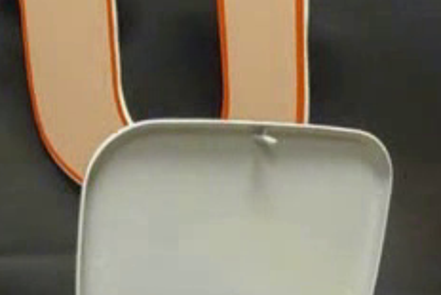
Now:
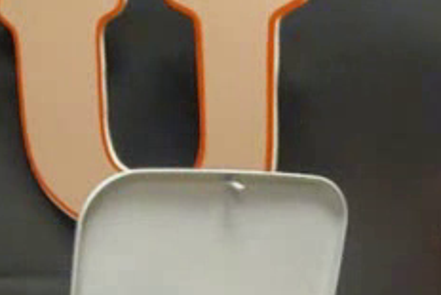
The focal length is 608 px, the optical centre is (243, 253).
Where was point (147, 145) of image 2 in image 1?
[165, 105]
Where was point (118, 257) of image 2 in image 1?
[132, 222]
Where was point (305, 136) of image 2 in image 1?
[338, 93]
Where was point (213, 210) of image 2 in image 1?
[241, 167]
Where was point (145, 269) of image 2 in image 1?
[162, 235]
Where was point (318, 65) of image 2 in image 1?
[351, 16]
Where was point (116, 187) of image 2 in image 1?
[129, 140]
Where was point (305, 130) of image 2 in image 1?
[338, 87]
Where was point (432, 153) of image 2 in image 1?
out of view
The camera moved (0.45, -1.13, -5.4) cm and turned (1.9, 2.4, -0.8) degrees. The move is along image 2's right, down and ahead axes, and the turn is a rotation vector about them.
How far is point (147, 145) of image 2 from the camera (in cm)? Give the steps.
In image 1: (165, 105)
Lens distortion: too large to triangulate
Depth: about 59.9 cm
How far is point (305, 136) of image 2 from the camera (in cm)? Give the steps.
In image 1: (338, 93)
Lens distortion: too large to triangulate
Depth: about 56.6 cm
